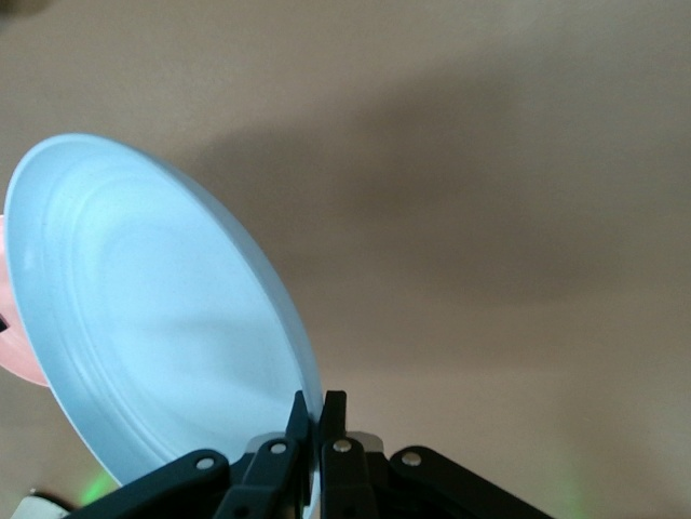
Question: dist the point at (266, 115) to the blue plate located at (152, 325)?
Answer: 213 millimeters

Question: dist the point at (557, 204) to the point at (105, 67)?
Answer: 406 millimeters

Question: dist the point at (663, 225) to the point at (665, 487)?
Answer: 292 millimeters

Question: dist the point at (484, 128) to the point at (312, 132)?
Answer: 138 millimeters

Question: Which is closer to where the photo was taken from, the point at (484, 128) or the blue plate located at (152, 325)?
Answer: The blue plate located at (152, 325)

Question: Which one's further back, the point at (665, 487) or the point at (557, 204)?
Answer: The point at (665, 487)

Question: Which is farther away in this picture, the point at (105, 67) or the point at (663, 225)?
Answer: The point at (105, 67)

